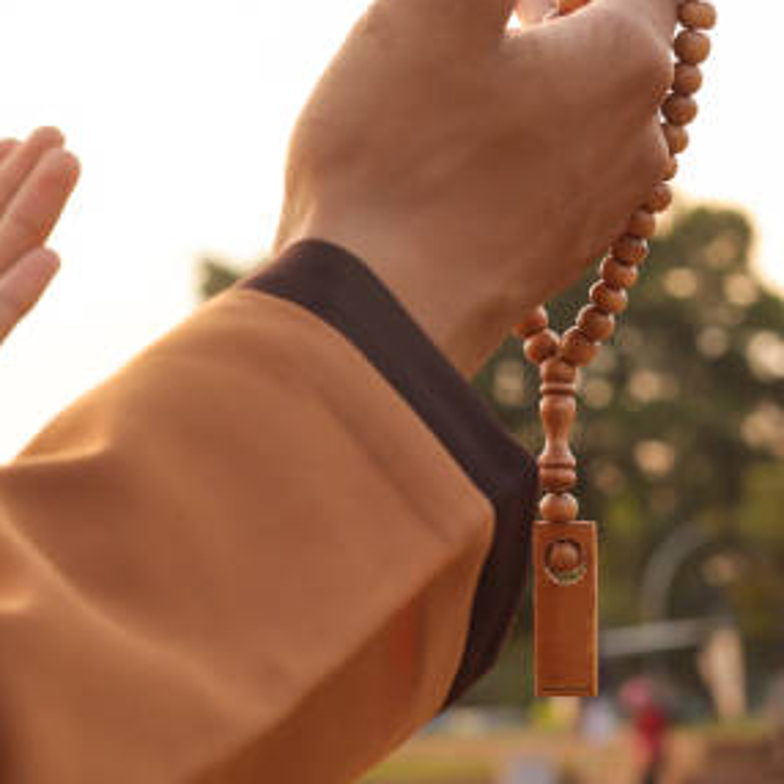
[request] Which is closer: the bead tassel, the sleeve cuff near (x=439, y=412)?
[A] the bead tassel [B] the sleeve cuff
[reply] [B] the sleeve cuff
[request] Distance, the sleeve cuff near (x=439, y=412) to the bead tassel near (x=601, y=311)?
[A] 34cm [B] 11cm [C] 19cm [D] 7cm
[reply] [C] 19cm
